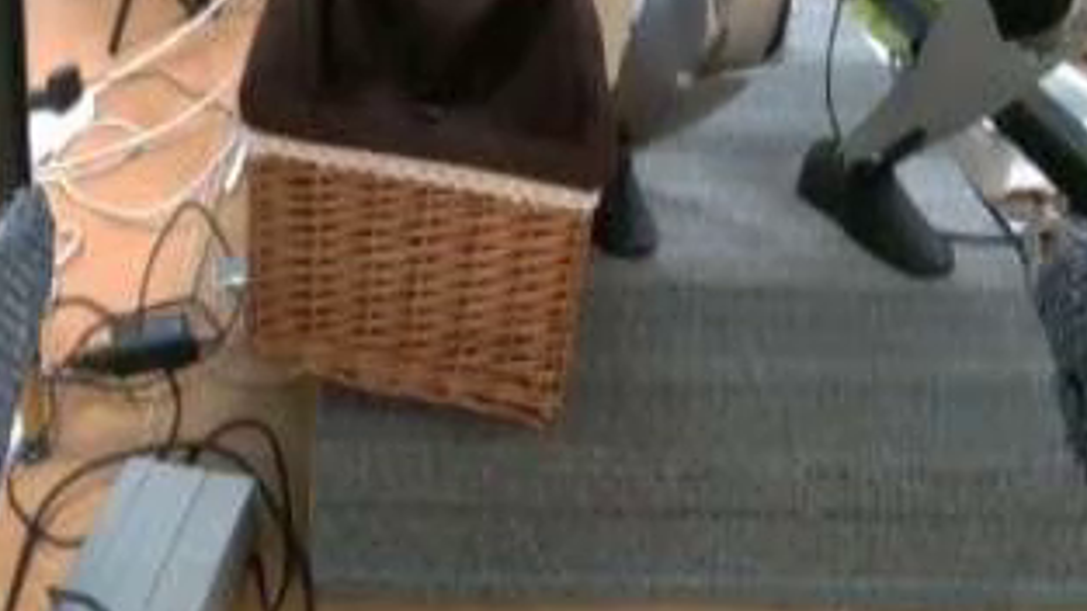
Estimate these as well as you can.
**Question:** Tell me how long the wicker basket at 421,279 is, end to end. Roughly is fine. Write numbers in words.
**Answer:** twenty-nine centimetres

